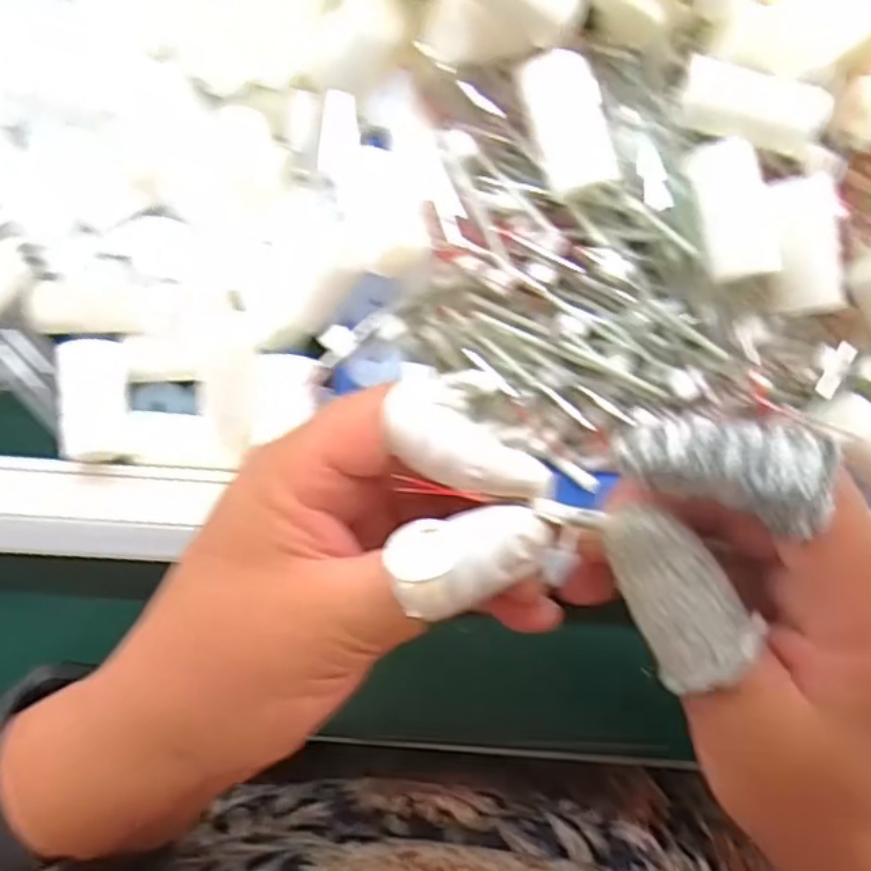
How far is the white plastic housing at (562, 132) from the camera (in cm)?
25.1
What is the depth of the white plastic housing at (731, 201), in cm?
24.7
